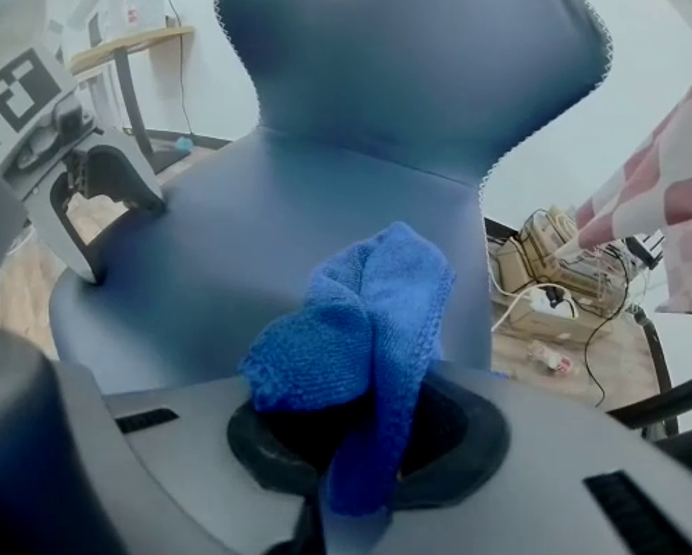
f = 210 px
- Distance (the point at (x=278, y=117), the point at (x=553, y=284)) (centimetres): 88.3
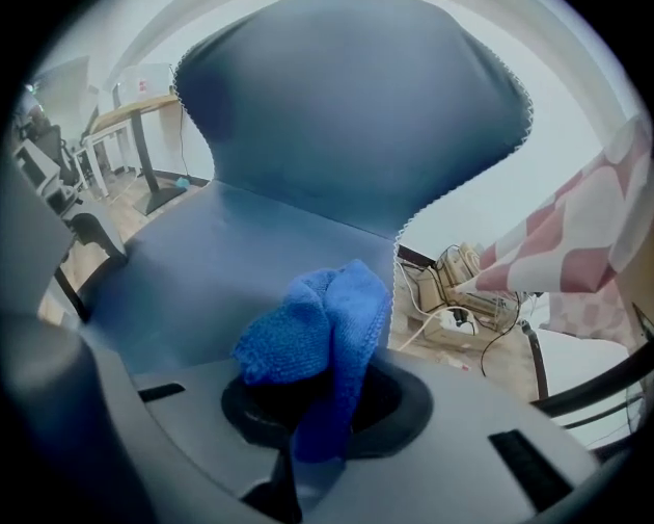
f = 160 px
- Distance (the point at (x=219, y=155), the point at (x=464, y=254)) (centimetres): 95.1
